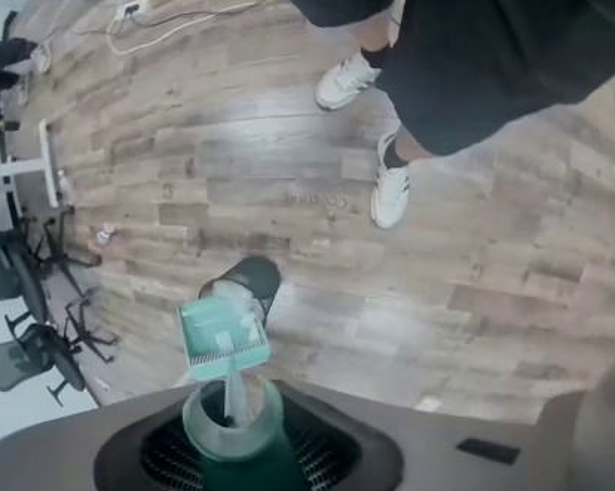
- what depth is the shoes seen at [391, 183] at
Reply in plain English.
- Approximately 63 centimetres.
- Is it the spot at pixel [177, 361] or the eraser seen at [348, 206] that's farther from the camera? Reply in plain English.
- I'd need a view that shows the eraser, and this one doesn't.
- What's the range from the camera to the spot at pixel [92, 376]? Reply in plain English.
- It's roughly 162 centimetres from the lens.
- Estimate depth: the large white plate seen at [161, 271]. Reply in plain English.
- I can't spot any large white plate.
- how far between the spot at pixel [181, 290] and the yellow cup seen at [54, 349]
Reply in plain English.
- I can't answer that: there isn't a yellow cup in the photo.
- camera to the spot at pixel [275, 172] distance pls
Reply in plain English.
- 75 centimetres.
